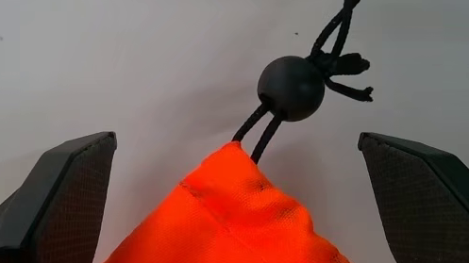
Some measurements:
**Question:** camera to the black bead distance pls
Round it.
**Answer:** 4 inches

